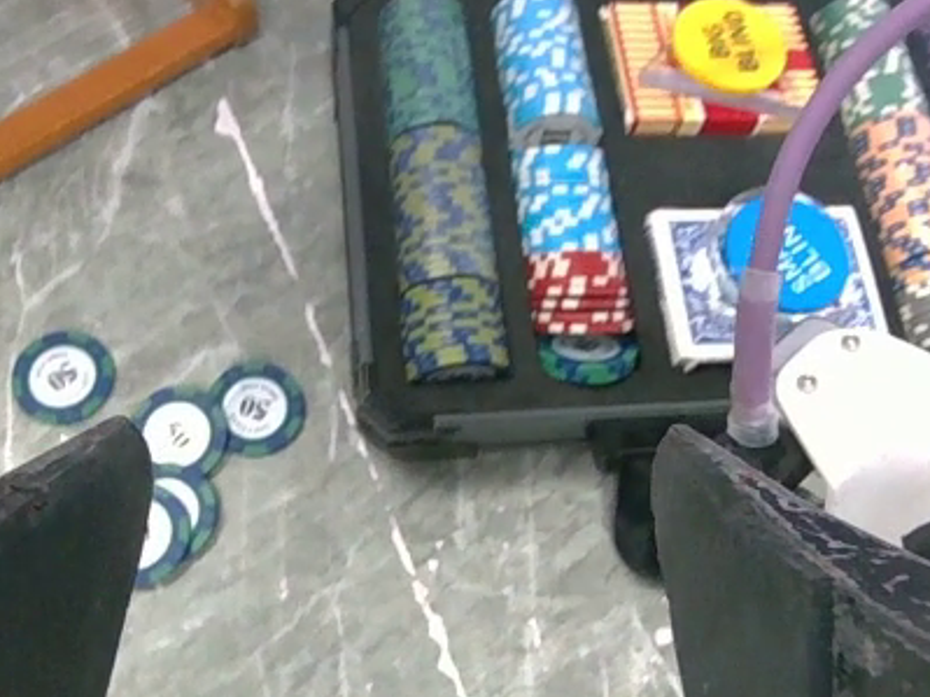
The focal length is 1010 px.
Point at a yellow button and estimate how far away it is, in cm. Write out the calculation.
Location: (728, 43)
Edge pixels: (677, 23), (785, 68)
Size in pixels = √((785 - 677)² + (68 - 23)²) = 117 px
True size ≈ 4.9 cm
Depth = focal length × true size / size in pixels = 1010 × 4.9 / 117 = 42.3 cm
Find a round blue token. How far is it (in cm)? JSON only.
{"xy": [816, 264], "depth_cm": 39.0}
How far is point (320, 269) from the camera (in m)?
0.445
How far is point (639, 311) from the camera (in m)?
0.398
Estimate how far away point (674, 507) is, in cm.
13.2
